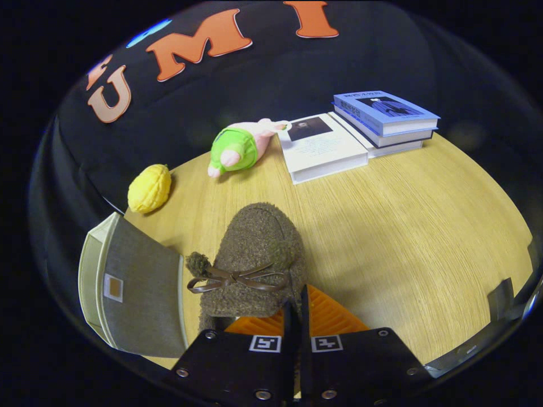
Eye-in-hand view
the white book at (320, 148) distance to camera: 36 centimetres.
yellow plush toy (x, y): (149, 188)
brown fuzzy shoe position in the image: (254, 258)
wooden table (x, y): (417, 225)
